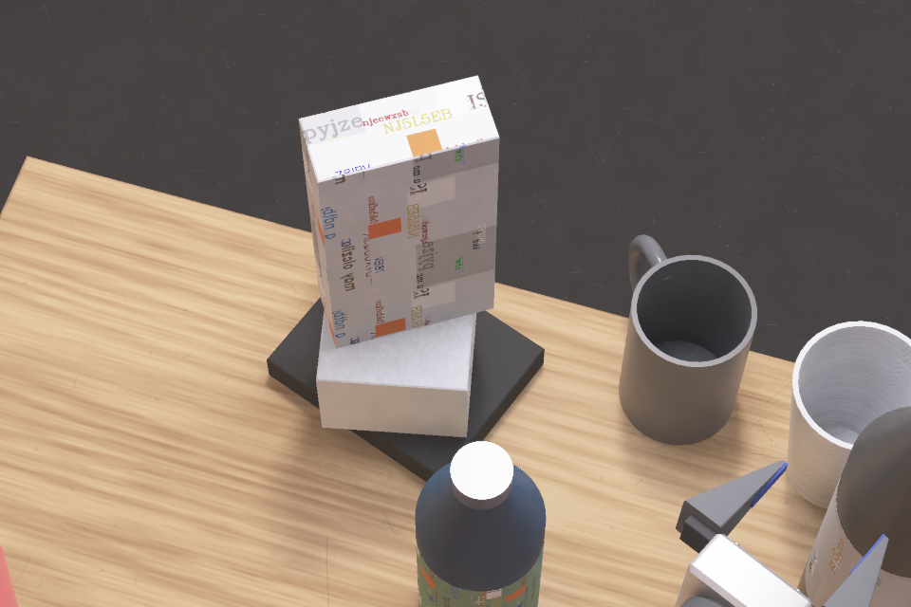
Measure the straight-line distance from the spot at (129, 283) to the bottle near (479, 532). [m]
0.34 m
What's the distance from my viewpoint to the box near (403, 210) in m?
1.10 m
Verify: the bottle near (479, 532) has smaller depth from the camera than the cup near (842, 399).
yes
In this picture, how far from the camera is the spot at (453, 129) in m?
1.07 m
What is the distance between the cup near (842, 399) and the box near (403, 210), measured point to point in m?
0.31 m
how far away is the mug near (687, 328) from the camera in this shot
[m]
1.29 m
